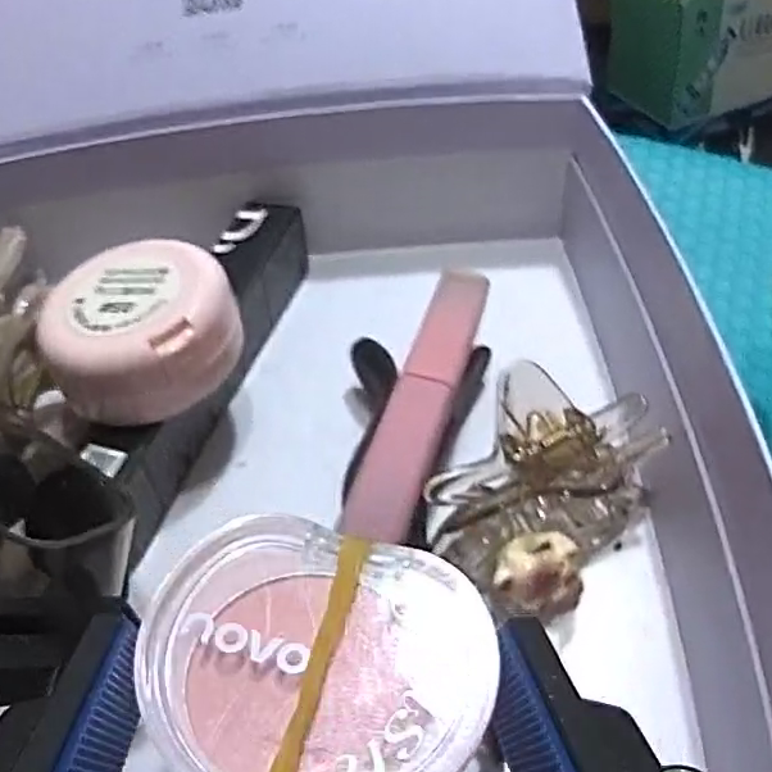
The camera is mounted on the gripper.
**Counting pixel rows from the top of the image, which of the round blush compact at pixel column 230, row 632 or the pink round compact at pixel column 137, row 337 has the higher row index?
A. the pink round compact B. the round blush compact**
B. the round blush compact

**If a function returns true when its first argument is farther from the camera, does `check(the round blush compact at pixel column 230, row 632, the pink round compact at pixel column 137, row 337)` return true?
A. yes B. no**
B. no

